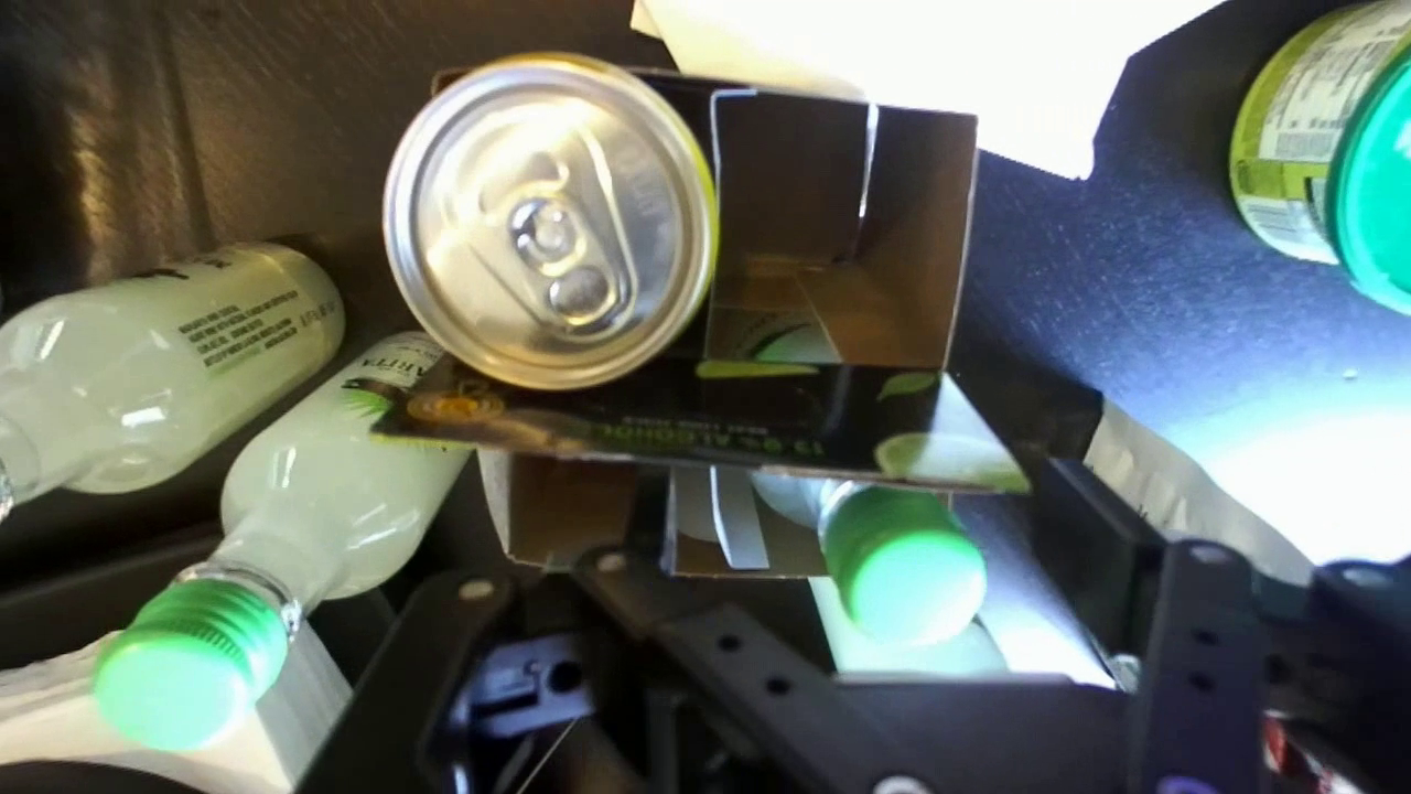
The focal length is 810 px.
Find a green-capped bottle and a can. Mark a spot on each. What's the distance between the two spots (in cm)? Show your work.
Green-capped bottle: at (904, 568), depth ≈ 13.9 cm
Can: at (552, 222), depth ≈ 13.9 cm
Offset in the image plane ≈ 8.5 cm
Depth offset = 13.9 − 13.9 = 0.0 cm
Total distance = √(offset in the image plane² + depth offset²) = √(8.5² + 0.0²) = 8.5 cm
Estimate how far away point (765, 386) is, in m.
0.17
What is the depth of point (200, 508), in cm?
30.7
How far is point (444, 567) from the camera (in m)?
0.33
